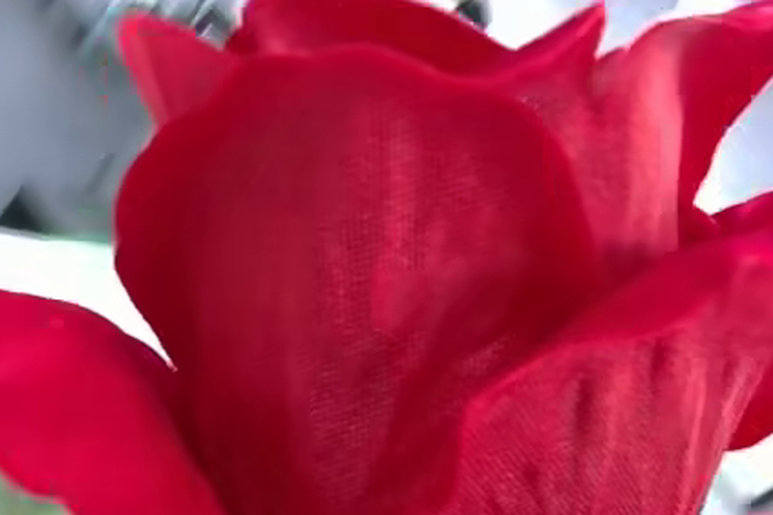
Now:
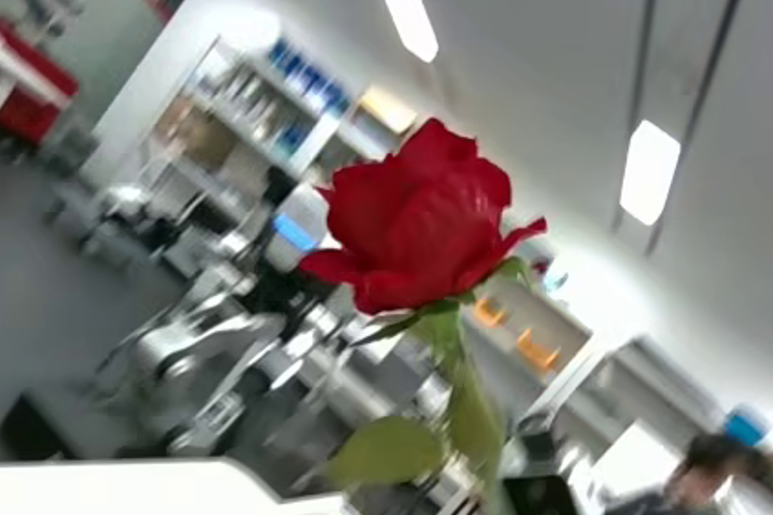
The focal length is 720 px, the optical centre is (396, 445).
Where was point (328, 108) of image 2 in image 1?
out of view
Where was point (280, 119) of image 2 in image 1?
out of view
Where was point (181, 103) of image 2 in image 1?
out of view
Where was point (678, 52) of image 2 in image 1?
out of view
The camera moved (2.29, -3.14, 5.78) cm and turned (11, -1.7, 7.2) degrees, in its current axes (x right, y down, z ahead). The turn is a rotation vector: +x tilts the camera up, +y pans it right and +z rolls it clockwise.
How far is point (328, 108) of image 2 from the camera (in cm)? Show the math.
In image 1: out of view, so can't triangulate
Estimated depth ≈ 571.4 cm
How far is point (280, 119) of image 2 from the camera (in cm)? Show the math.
In image 1: out of view, so can't triangulate
Estimated depth ≈ 576.6 cm
